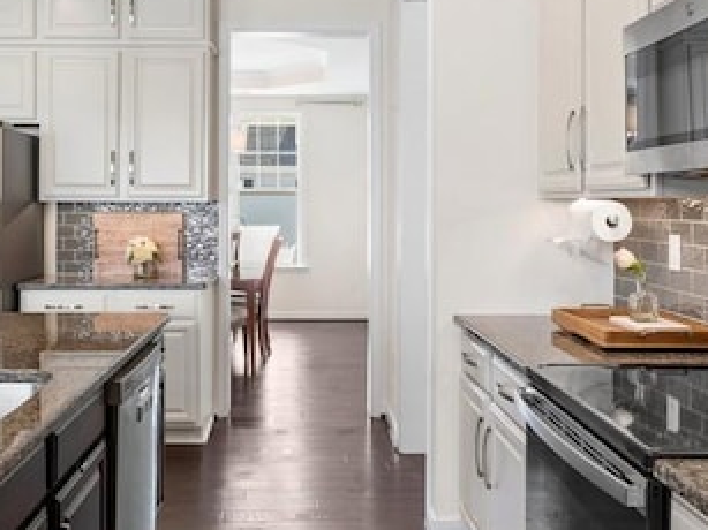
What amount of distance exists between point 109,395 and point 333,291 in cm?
681

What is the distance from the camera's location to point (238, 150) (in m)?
8.76

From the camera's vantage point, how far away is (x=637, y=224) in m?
2.86

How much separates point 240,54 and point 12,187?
349cm

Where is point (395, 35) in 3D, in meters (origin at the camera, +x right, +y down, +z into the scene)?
(0.23, -1.31, 4.41)

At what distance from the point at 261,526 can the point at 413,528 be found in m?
0.61

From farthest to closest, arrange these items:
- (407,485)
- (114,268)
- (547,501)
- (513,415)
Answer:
(114,268), (407,485), (513,415), (547,501)

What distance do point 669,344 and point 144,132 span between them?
3057mm

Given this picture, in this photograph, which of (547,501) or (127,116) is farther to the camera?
(127,116)

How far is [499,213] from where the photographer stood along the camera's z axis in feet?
9.83

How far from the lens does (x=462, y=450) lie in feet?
9.77

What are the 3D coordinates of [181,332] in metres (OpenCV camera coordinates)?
(-0.93, 0.36, 4.11)

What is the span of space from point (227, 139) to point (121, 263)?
98cm

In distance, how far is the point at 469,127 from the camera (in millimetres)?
2963

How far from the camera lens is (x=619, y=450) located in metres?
1.46

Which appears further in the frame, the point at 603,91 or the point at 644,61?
the point at 603,91

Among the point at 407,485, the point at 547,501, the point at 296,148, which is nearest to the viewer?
the point at 547,501

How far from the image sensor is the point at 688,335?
2.30m

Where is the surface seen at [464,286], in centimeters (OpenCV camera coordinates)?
(41, 8, 300)

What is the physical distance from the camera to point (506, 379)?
2352 millimetres

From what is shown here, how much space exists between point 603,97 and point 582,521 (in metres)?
1.27

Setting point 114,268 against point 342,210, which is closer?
point 114,268

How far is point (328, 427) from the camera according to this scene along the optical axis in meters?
4.57
